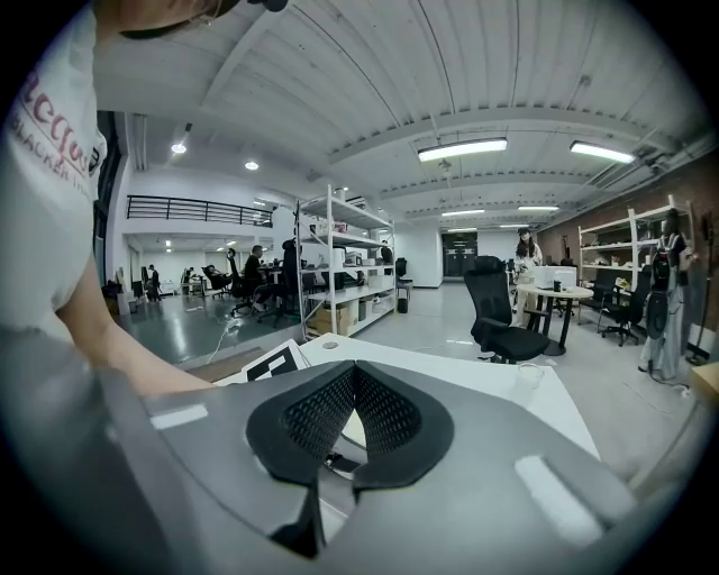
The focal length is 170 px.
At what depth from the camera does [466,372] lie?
35.7 centimetres

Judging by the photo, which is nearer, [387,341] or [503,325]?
[503,325]

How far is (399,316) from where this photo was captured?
3.04 m

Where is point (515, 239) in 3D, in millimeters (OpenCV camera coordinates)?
(4701, -1313, 4008)

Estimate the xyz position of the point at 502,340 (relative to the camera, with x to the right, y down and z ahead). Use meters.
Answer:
(1.022, 0.417, 0.971)

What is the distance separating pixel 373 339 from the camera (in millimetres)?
2157

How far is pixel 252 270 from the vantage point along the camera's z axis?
2604 millimetres

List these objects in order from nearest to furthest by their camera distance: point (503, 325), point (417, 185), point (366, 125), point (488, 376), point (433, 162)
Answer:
1. point (488, 376)
2. point (503, 325)
3. point (366, 125)
4. point (433, 162)
5. point (417, 185)

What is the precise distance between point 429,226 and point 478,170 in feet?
7.91

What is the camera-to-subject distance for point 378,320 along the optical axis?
2831mm

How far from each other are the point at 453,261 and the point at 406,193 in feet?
8.79

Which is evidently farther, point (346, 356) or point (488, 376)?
point (346, 356)

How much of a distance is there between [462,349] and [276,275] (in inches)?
119.29

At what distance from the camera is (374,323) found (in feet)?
8.79

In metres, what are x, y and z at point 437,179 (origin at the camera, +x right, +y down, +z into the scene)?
(1.580, -2.128, 2.978)

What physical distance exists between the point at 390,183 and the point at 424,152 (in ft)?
5.52

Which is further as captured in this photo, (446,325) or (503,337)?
(446,325)

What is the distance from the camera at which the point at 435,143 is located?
1.90m

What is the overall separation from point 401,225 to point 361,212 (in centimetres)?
331.2

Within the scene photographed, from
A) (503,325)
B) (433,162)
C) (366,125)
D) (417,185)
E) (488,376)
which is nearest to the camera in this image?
(488,376)

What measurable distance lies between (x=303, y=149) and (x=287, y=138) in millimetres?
290

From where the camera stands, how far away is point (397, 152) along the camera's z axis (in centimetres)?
221.1

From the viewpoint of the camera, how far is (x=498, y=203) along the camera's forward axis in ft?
12.03
